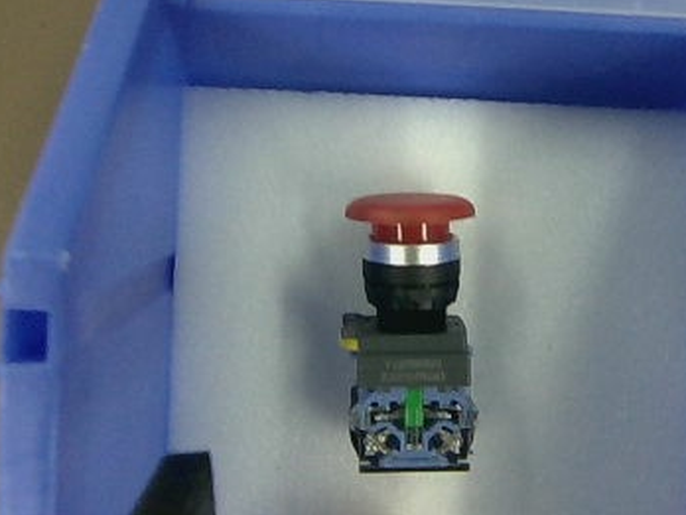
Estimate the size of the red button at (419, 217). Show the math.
Actual size ~ 3.3 cm
Opposite edges: (349, 217), (464, 217)
Apparent size = 464 - 349 = 115 px
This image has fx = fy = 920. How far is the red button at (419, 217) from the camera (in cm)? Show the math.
Distance from the camera = focal length * actual size / apparent size = 920 * 3.3 / 115 = 26.4 cm
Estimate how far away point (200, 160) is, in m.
0.29
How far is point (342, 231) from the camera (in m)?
0.29
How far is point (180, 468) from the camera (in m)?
0.14
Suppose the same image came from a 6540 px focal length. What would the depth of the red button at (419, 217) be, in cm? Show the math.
Distance from the camera = focal length * actual size / apparent size = 6540 * 3.3 / 115 = 187.7 cm
